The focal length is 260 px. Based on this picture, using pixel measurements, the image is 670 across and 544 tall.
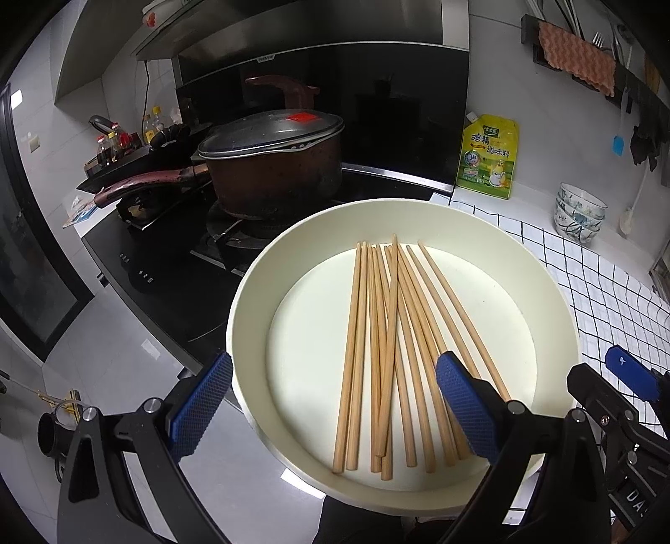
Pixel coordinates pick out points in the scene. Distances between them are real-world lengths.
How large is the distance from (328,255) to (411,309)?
0.111 m

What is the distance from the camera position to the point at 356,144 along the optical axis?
19.82 inches

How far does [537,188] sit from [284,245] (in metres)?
0.553

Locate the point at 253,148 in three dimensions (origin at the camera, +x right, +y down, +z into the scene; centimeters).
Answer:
(-8.2, -13.3, 22.5)

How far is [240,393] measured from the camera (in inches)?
5.18

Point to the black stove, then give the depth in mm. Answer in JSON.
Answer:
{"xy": [167, 268], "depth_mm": 345}

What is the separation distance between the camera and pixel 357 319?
23.0cm

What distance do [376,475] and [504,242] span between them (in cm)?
25.3

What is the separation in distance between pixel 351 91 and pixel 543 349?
0.537 m

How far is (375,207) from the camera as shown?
0.276m

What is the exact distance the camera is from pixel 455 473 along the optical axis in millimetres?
131

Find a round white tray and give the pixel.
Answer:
(557, 301)

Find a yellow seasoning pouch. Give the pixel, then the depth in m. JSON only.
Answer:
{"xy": [488, 157], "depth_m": 0.421}

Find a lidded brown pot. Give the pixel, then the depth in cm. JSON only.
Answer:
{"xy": [272, 167], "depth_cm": 24.6}

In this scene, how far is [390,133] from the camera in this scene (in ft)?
1.479

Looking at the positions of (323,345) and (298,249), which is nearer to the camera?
(323,345)

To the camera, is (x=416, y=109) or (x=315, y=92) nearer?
(x=315, y=92)

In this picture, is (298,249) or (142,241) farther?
(142,241)

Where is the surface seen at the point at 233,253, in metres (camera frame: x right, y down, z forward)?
(-0.125, -0.034, 0.298)

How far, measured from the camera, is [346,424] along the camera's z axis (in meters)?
0.164

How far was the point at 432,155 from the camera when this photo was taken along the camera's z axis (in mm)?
440
